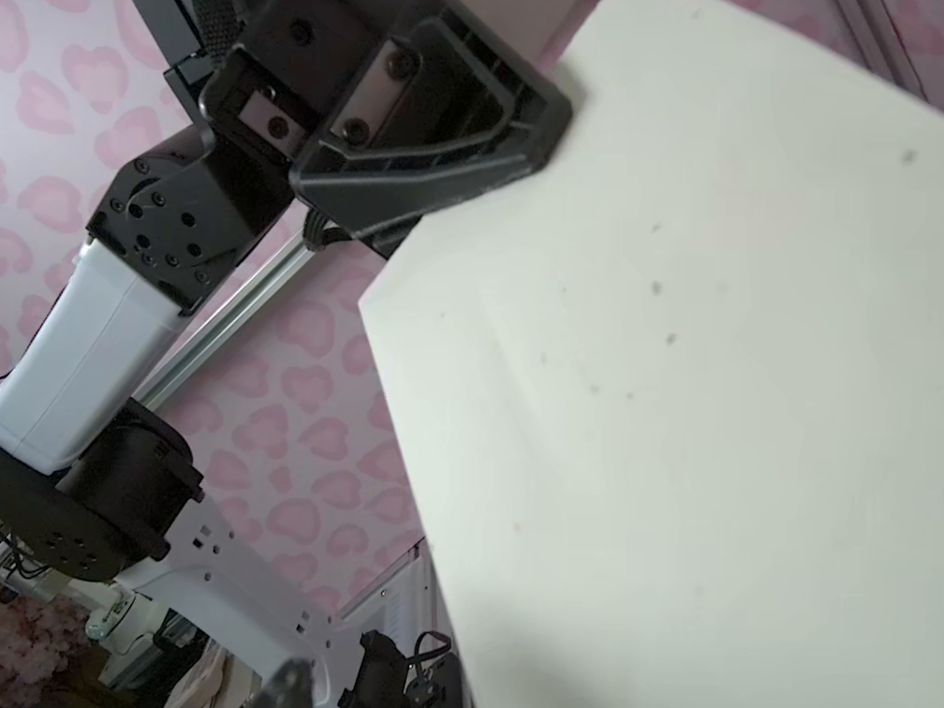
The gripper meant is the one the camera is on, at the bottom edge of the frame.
How far away from the fingertips is the paper seen at (872, 443) (millimeters)? A rough figure will do. Reply in plain English. Answer: The distance separating the paper seen at (872, 443) from the fingertips is 65 millimetres.
